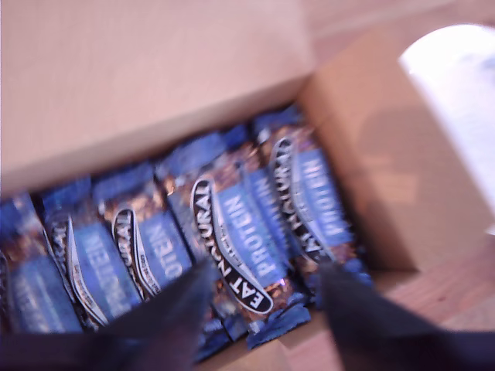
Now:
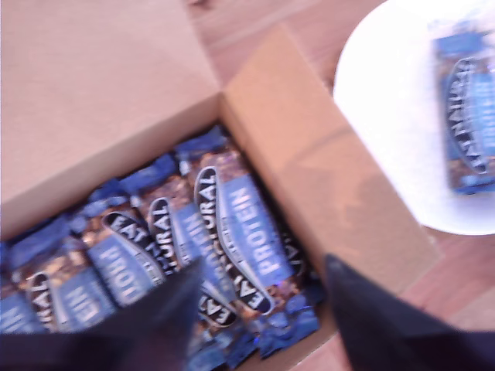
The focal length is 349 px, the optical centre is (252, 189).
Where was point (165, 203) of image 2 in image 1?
[239, 166]
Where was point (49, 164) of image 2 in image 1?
[171, 104]
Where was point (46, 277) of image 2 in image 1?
[131, 213]
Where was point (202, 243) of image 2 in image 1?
[268, 205]
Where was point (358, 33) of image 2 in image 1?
[413, 50]
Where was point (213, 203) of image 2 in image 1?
[288, 169]
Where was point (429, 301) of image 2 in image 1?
[448, 293]
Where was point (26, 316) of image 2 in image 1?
[107, 245]
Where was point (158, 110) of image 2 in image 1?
[265, 76]
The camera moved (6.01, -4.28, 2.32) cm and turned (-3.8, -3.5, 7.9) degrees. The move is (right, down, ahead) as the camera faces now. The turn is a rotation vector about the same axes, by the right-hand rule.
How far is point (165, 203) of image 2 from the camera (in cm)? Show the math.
Same point in image 1: (239, 166)
Lens distortion: small
Without the rotation = (239, 166) rotated by (3.8, 3.5, -7.9) degrees = (256, 143)
Shift in x = 256 - 165 = 91 px
Pixels from centre = 256 - 252 = 4 px
Depth = (focal length · move right - pixels from centre · move ahead) / shift = (349 · 6.01 - 4 · 2.32) / 91 = (2097.49 - 9.28) / 91 = 2088.21 / 91 = 22.9 cm
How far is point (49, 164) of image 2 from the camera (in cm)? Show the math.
Same point in image 1: (171, 104)
Lens distortion: small
Without the rotation = (171, 104) rotated by (3.8, 3.5, -7.9) degrees = (179, 91)
Shift in x = 179 - 49 = 130 px
Pixels from centre = 179 - 252 = -73 px
Depth = (focal length · move right - pixels from centre · move ahead) / shift = (349 · 6.01 - (-73) · 2.32) / 130 = (2097.49 - (-169.36)) / 130 = 2266.85 / 130 = 17.4 cm
